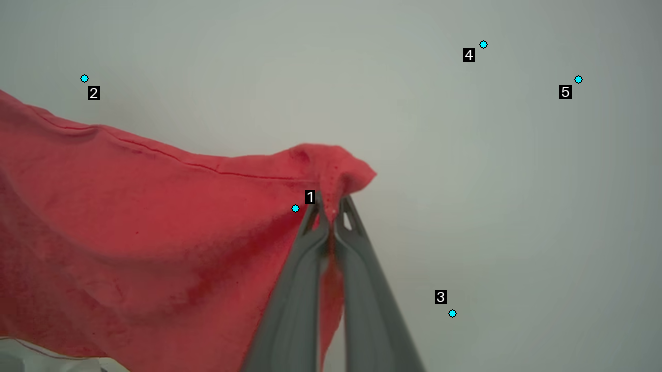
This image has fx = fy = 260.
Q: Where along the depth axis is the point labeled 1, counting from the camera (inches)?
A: I'd say 5.4 in.
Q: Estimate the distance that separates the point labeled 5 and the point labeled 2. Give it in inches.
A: It's about 23.0 in.
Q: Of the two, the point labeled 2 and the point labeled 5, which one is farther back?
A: The point labeled 2, by depth.
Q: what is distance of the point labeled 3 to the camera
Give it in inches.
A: Around 11.0 in.
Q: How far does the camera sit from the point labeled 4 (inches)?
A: Maybe 10.5 in.
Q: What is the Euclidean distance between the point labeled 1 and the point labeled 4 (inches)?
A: That's roughly 11.0 in.
